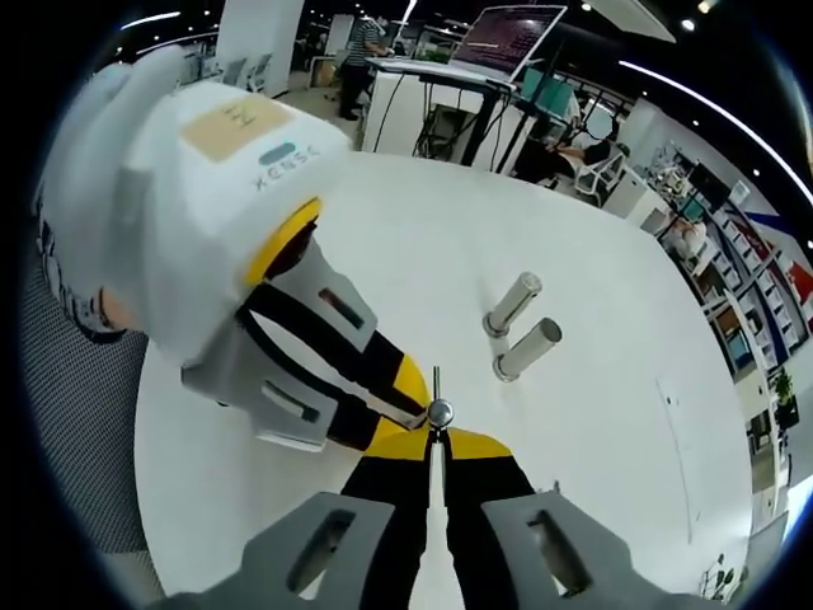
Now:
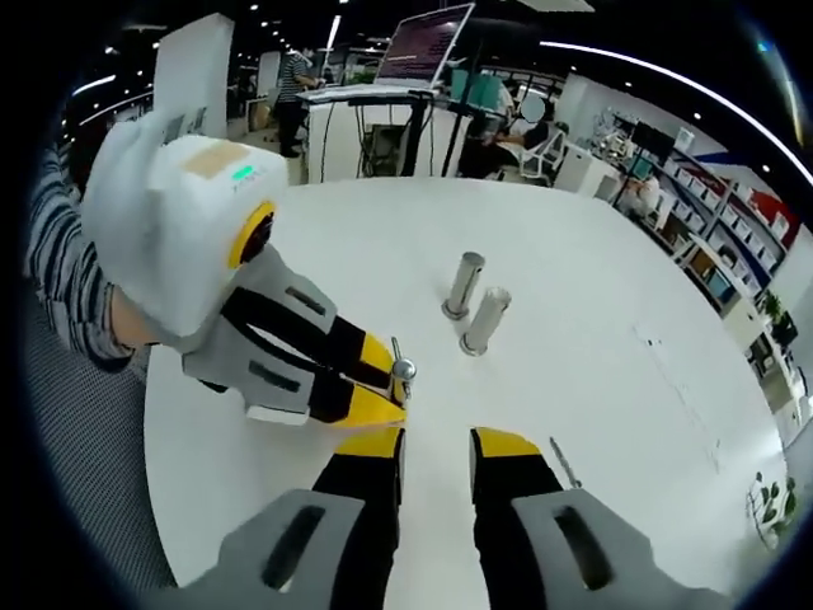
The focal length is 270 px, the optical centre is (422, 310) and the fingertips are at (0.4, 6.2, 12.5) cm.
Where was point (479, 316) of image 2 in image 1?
[523, 343]
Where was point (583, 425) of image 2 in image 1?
[589, 472]
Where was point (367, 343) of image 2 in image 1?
[404, 368]
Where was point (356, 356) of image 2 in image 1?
[389, 381]
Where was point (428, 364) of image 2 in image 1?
[462, 389]
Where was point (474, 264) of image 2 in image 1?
[530, 288]
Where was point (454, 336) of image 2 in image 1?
[489, 355]
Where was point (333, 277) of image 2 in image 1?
[371, 264]
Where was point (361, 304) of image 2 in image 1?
[398, 300]
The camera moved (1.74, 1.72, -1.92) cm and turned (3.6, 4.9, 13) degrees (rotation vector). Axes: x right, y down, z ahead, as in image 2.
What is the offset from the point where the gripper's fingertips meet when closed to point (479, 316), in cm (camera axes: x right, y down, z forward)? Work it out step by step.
Same point in image 1: (523, 343)
Lens distortion: too large to triangulate
Estimated depth ~ 20.4 cm
Right of the camera = (x - centre x) * depth / focal length = (479 - 422) * 20.4 / 270 = 4.3 cm
Down from the camera = (y - centre y) * depth / focal length = (316 - 310) * 20.4 / 270 = 0.5 cm
From the fingertips = (right, down, depth) - fingertips = (4.3, 0.5, 20.4) - (0.4, 6.2, 12.5) = (3.9, -5.7, 7.9) cm
Is that point where the fingertips would close? no
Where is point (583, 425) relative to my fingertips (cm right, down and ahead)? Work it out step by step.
Same point in image 1: (589, 472)
Lens distortion: too large to triangulate
Estimated depth ~ 19.3 cm
Right of the camera ~ 14.3 cm
Down from the camera ~ 10.2 cm
From the fingertips = (right, down, depth) - fingertips = (14.3, 10.2, 19.3) - (0.4, 6.2, 12.5) = (13.9, 4.0, 6.8) cm
Is that point where the fingertips would close? no
